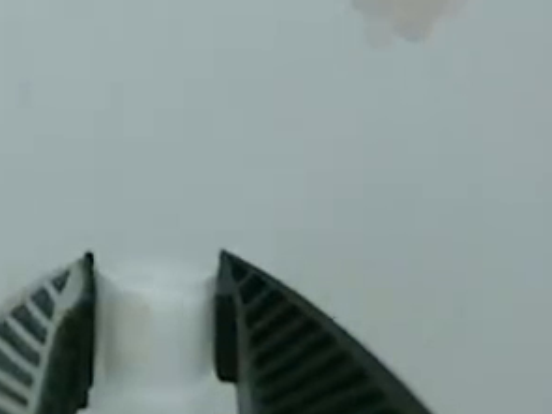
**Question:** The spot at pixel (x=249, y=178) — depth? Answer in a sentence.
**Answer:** The range from the camera to the spot at pixel (x=249, y=178) is 20.8 inches.

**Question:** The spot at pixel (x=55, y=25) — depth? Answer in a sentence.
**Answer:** The range from the camera to the spot at pixel (x=55, y=25) is 18.5 inches.

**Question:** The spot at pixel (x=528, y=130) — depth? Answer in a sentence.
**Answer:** The range from the camera to the spot at pixel (x=528, y=130) is 21.1 inches.

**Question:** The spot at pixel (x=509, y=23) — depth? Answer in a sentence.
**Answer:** The range from the camera to the spot at pixel (x=509, y=23) is 19.7 inches.

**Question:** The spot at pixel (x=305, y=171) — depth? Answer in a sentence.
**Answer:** The range from the camera to the spot at pixel (x=305, y=171) is 20.9 inches.

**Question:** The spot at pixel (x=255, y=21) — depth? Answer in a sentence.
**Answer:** The range from the camera to the spot at pixel (x=255, y=21) is 19.0 inches.

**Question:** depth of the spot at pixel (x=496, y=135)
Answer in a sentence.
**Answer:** The camera's distance to the spot at pixel (x=496, y=135) comes out to 21.1 inches.

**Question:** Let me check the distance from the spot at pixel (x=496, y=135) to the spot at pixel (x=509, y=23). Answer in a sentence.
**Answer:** Going straight from the spot at pixel (x=496, y=135) to the spot at pixel (x=509, y=23) covers 2.8 inches.

